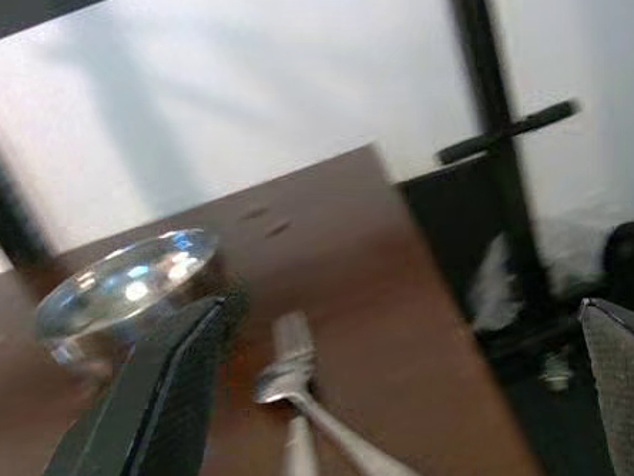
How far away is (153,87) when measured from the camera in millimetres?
837

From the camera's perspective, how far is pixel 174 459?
80 millimetres

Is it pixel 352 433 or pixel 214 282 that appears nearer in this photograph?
pixel 352 433

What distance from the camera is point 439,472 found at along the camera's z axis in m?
0.251

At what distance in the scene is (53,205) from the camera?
0.884 m

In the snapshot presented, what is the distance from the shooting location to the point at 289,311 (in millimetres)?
422

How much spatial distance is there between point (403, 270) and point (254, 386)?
0.143 metres

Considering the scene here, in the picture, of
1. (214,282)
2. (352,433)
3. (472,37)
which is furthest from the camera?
(472,37)

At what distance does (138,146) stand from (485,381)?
27.77 inches

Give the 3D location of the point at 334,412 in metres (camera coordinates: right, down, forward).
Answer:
(0.009, 0.093, 0.307)

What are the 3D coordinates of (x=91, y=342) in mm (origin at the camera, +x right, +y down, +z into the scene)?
(-155, 72, 400)

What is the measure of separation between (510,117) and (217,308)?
0.705m

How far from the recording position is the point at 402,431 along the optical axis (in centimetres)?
27.8

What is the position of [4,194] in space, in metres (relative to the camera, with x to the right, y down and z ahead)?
(-0.460, -0.064, 0.864)

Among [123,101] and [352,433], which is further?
[123,101]

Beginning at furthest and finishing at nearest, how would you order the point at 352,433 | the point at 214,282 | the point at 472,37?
the point at 472,37 → the point at 214,282 → the point at 352,433

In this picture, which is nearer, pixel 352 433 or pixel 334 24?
pixel 352 433

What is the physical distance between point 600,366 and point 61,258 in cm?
74.6

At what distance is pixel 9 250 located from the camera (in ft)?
2.886

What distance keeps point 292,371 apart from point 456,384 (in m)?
0.102

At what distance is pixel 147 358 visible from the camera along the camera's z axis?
87 millimetres

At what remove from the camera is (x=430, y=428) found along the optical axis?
0.901 ft

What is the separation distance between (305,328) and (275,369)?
4.5 cm
